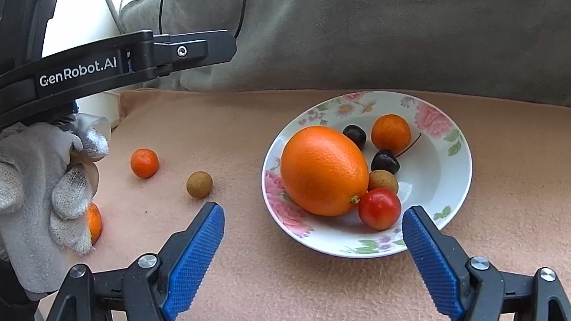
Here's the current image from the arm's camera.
Where is the orange fruit at [324, 173] relative to the flowered plate at [435, 170] in the image, left or right?
Answer: left
With the gripper camera view in mind, would the orange fruit at [324, 173] be wider than 50 millimetres?
Answer: yes
